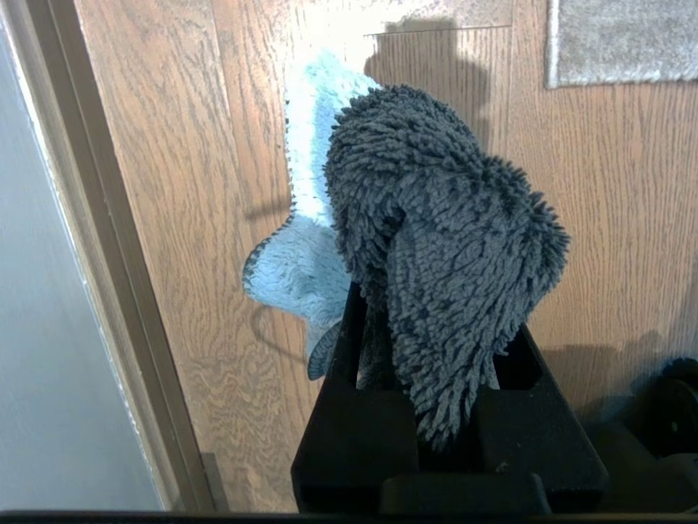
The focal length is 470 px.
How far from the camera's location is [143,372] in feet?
1.646

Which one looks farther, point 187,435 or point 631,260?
point 187,435

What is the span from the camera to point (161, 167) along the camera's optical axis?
0.468m

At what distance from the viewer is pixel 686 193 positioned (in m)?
0.437

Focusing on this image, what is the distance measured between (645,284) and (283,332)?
0.391 m

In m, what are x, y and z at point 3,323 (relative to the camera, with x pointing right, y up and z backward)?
(-0.245, -0.044, -0.352)

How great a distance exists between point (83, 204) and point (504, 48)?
385 mm

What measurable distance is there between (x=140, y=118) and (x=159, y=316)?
20.8 cm

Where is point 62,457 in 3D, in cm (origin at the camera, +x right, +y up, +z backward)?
(-23.7, -16.2, -40.5)

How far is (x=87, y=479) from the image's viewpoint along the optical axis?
435 mm

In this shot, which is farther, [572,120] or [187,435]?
[187,435]

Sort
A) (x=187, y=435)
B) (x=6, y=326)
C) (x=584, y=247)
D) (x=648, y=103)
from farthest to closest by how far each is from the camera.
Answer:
(x=187, y=435) → (x=584, y=247) → (x=648, y=103) → (x=6, y=326)

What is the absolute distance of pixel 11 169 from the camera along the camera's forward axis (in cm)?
36.4

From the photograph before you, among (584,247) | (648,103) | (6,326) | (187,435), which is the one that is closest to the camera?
(6,326)

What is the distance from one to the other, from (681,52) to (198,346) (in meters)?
0.549

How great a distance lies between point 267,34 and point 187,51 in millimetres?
73

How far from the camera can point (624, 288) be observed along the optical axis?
0.480 metres

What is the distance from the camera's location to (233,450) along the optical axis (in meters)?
0.610

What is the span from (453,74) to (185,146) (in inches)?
10.01

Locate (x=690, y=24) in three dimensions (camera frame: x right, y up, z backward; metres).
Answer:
(0.281, 0.196, -0.374)

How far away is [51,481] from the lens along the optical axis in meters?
0.393

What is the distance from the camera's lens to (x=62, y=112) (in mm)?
400

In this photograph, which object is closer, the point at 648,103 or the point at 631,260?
the point at 648,103
